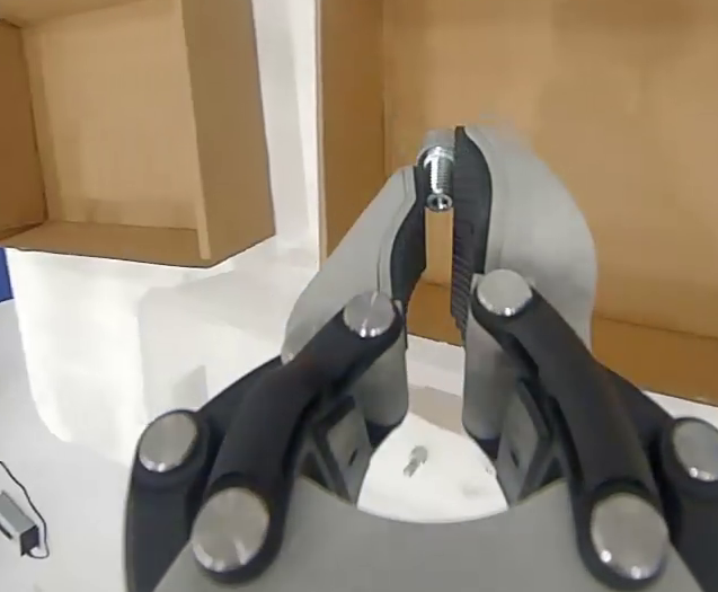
(1) How far do you reckon the small screw at (440, 182) is from the spot at pixel (505, 257), in metres? A rough figure will do.
Solution: 0.03 m
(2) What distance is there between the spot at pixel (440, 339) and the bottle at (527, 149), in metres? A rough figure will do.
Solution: I can't tell, because I don't see any bottle.
(3) Tell me how far it is between the spot at pixel (116, 19) and the spot at pixel (388, 15). Answer in metres. A rough figure will do.
Solution: 0.28 m
(4) Which sits closer to the camera, the spot at pixel (368, 139) or the spot at pixel (85, 477), in this frame?
Solution: the spot at pixel (368, 139)
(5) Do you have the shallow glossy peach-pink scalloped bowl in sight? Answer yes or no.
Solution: no
